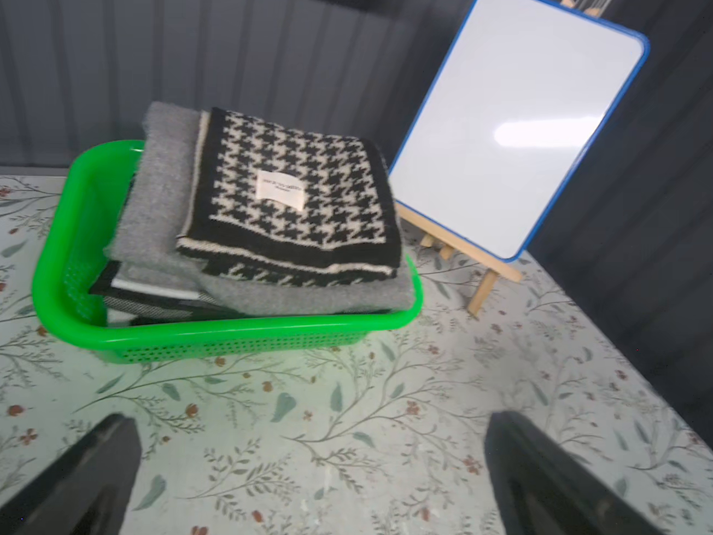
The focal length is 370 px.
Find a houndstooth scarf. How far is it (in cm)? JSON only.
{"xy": [328, 244], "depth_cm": 33.8}
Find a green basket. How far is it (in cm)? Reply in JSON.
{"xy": [73, 260], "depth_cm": 34.0}
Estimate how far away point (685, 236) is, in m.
0.545
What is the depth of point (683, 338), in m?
0.551
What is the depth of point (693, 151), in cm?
53.3
